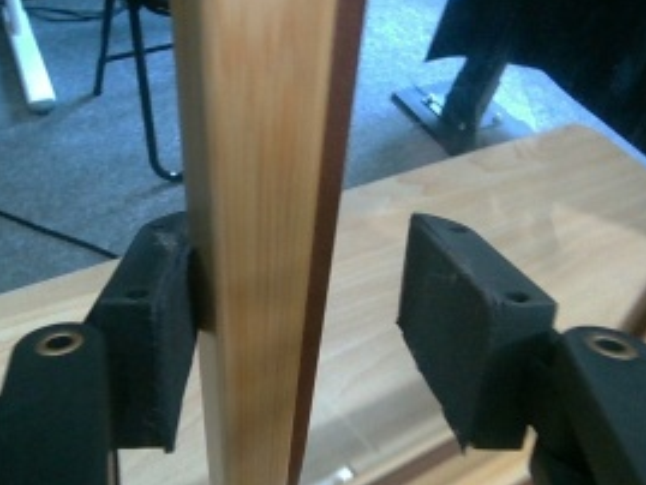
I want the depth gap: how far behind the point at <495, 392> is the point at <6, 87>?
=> roughly 119.3 cm
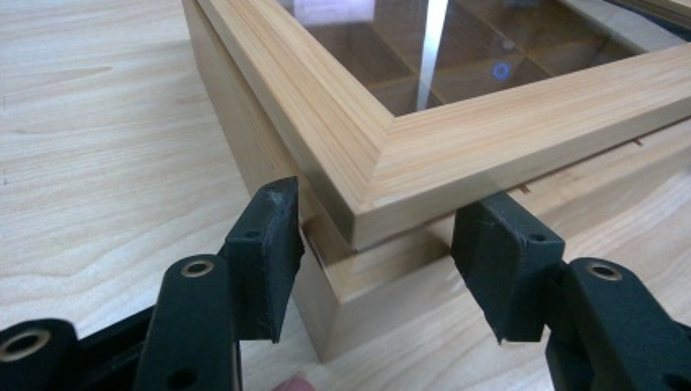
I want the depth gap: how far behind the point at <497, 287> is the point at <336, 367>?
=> roughly 7.2 cm
